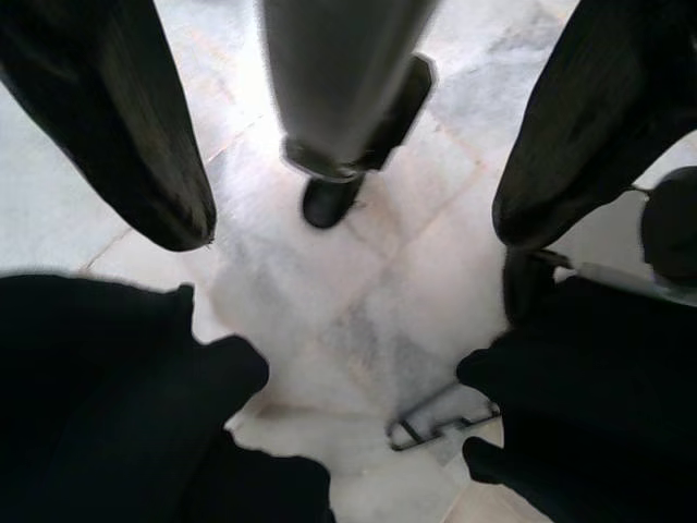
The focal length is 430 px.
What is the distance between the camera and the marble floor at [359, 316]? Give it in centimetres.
60.2 cm
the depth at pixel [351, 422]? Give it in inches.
23.4 in
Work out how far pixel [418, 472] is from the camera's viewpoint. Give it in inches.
23.4 in
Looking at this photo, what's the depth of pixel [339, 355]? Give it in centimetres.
59.8 cm
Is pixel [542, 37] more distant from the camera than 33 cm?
yes
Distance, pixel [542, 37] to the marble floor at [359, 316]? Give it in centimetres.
49.3 cm
